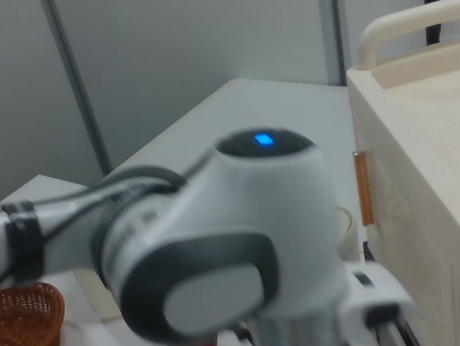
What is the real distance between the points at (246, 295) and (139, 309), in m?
0.073
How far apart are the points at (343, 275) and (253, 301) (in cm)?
9.4
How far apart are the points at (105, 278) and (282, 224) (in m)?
0.133
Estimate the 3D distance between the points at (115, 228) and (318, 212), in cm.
14.7
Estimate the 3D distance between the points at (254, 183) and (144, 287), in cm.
10.1
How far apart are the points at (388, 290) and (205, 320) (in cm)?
16.2
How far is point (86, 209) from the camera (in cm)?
54.6
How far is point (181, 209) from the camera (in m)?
0.468
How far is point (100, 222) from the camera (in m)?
0.525
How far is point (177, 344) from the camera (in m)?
0.480
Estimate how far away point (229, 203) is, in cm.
46.5
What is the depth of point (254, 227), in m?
0.471
